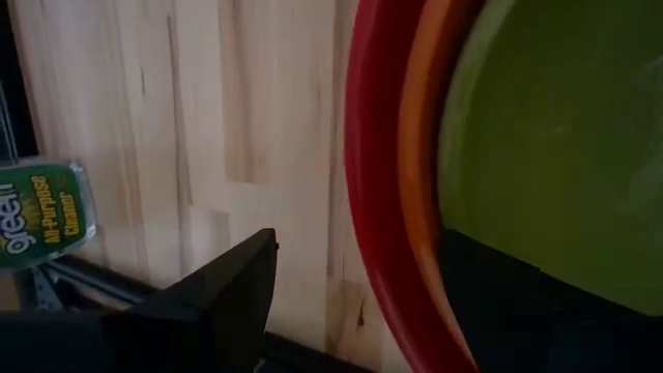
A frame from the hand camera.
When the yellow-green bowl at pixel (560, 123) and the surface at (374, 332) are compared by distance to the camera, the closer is the yellow-green bowl at pixel (560, 123).
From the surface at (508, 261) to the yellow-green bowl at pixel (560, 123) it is 0.071 m.
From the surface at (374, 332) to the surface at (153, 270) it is 0.240 m.
